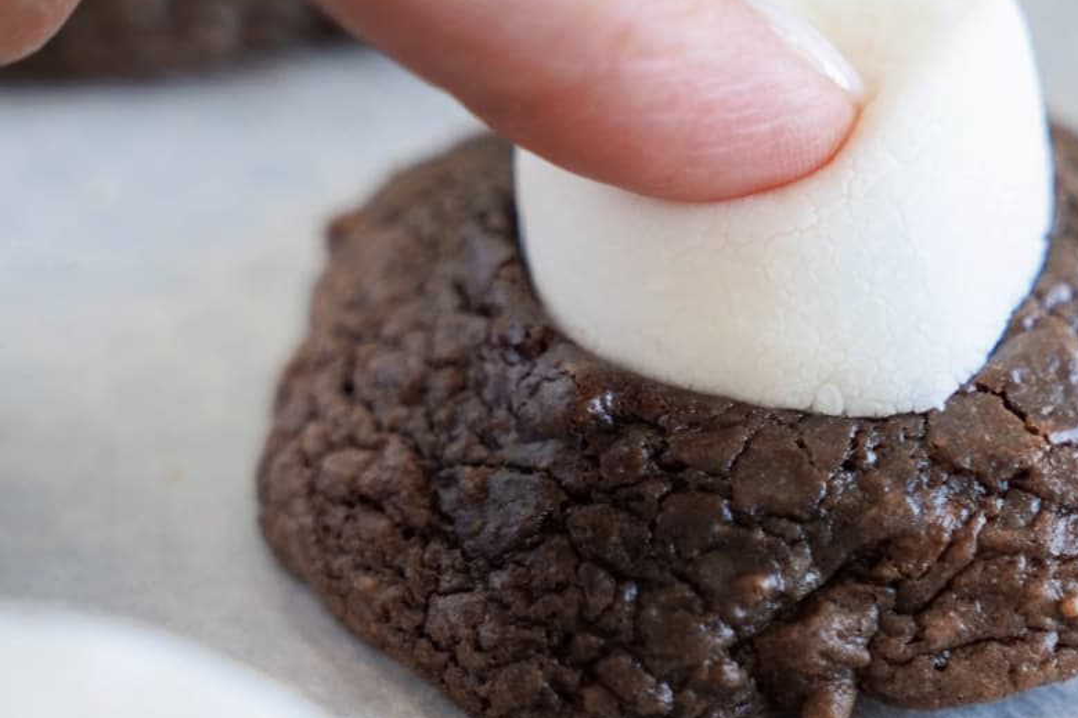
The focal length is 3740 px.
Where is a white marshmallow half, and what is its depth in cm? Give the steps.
Location: (844, 230)
Opposite edges: (626, 364), (1028, 46)
Size in pixels = sqrt((1028 - 626)^2 + (364 - 46)^2) = 513 px
Physical size ≈ 3.0 cm
Distance from the camera = focal length * physical size / size in pixels = 3740 * 3.0 / 513 = 21.9 cm
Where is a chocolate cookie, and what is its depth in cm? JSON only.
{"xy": [768, 511], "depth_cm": 21.9}
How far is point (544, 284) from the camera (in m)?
0.23
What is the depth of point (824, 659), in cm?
22.0
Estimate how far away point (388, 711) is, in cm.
22.5
